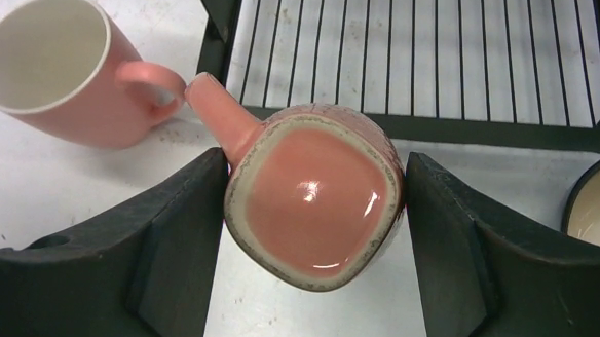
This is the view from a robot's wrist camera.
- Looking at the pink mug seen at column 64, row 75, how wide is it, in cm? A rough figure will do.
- 7 cm
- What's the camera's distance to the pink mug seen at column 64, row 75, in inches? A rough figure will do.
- 12 in
